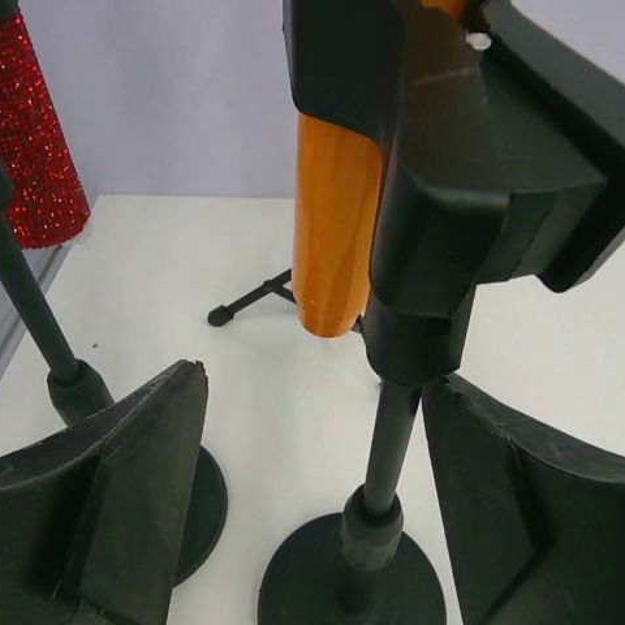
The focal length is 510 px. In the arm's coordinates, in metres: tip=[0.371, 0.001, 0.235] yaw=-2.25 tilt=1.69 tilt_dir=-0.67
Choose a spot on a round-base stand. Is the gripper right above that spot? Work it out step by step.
Round-base stand: at (302, 580)
Going straight down, the gripper lands at: (310, 601)
Offset right in the picture: about -0.005 m
Offset up in the picture: about 0.011 m
Picture right, in the arm's axes = (cos(yaw), sin(yaw)) = (cos(-2.25), sin(-2.25)) = (-0.628, -0.778)
Picture up, in the arm's axes = (-sin(yaw), cos(yaw)) = (0.778, -0.628)
Move = offset right * picture right + offset up * picture up = -0.005 * (-0.628, -0.778) + 0.011 * (0.778, -0.628) = (0.012, -0.003) m
New position = tip + move = (0.371, 0.001) + (0.012, -0.003) = (0.383, -0.002) m
Distance to move = sqrt(0.012^2 + (-0.003)^2) = 0.012 m
Lined up (within 0.02 m)? 0.012 < 0.02, so yes
